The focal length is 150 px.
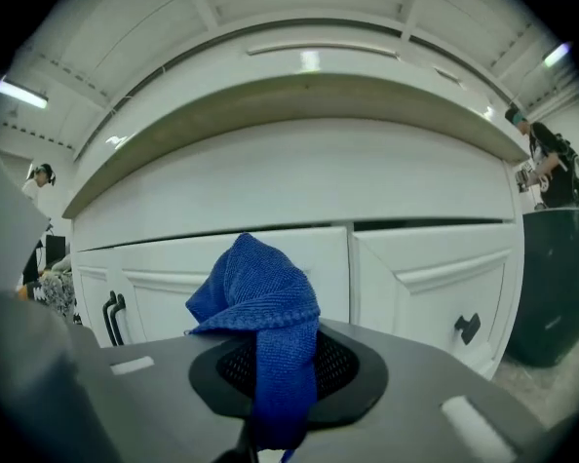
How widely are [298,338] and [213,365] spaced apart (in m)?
0.045

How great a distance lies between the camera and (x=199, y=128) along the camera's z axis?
0.348 feet

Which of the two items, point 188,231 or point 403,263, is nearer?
point 403,263

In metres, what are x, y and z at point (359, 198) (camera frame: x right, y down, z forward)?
(0.051, -0.025, 0.102)

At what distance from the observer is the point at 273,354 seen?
0.063m

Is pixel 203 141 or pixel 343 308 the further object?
pixel 203 141

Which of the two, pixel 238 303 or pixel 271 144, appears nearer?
pixel 238 303

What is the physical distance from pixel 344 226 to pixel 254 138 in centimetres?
10.3

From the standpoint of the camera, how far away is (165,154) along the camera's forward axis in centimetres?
12.4

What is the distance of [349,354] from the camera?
5.3 cm

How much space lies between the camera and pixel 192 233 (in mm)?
115

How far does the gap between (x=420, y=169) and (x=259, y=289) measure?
0.158 meters

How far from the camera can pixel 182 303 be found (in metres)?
0.115

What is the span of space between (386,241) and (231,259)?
103 mm

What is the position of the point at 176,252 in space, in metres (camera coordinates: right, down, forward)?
(-0.103, 0.018, 0.116)

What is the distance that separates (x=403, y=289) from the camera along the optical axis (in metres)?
0.087

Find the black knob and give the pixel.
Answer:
(467, 327)

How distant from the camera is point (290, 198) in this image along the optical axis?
0.353 feet
